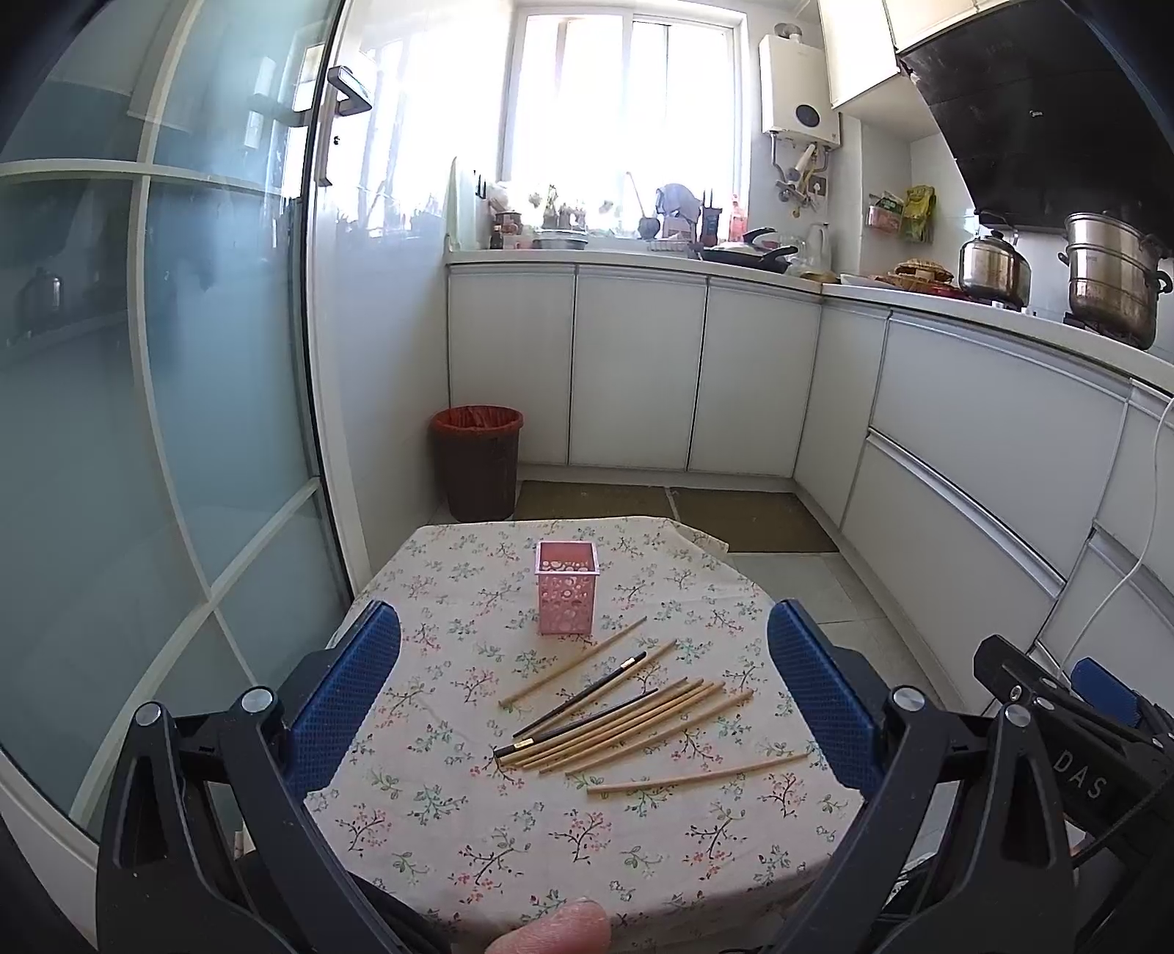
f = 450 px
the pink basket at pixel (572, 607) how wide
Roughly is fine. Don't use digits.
Seven centimetres.
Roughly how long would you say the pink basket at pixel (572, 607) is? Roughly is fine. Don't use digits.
Twelve centimetres.
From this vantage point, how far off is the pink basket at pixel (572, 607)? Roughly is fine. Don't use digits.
Fifty-four centimetres.
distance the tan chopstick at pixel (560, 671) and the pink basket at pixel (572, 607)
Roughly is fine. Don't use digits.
Eight centimetres.
